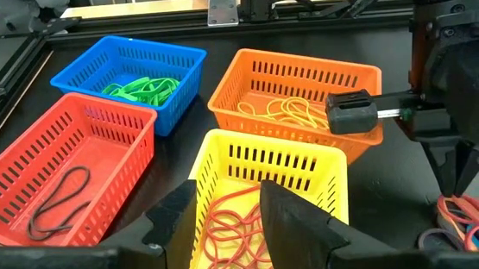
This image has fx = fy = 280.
Q: For the yellow basket seen at (x=289, y=163) to come in line with the fixed gripper, does it have to move right? (yes/no)
A: No
Q: Someone wants to drag the red basket seen at (x=47, y=174) to the yellow basket seen at (x=289, y=163). Do they drag it right or left in the picture?
A: Right
Q: Versus the orange basket seen at (x=298, y=93), is the red basket seen at (x=47, y=174) further right or further left in the image?
A: Left
